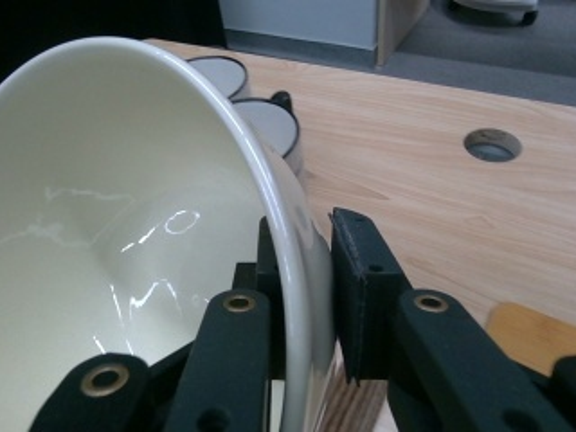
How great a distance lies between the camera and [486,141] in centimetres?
37.5

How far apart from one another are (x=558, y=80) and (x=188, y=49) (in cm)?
135.2

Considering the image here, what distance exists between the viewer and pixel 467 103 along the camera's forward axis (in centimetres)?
41.3

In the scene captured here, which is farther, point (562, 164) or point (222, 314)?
point (562, 164)

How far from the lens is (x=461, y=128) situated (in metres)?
0.39

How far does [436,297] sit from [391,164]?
31.1cm

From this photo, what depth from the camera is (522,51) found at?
4.933 ft

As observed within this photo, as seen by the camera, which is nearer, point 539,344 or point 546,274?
point 539,344

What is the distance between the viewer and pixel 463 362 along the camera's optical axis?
0.179 feet

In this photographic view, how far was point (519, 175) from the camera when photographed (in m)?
0.34

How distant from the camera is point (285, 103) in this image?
0.32m

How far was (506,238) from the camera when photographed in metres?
0.30

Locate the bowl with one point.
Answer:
(98, 243)

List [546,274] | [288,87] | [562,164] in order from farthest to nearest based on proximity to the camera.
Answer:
[288,87] → [562,164] → [546,274]

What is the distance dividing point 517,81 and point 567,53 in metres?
0.27

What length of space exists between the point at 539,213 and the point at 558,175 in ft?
0.17

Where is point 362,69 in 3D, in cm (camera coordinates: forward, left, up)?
(157.3, -29.9, 59.0)

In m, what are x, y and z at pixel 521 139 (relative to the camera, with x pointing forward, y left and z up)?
(0.368, -0.218, 0.072)
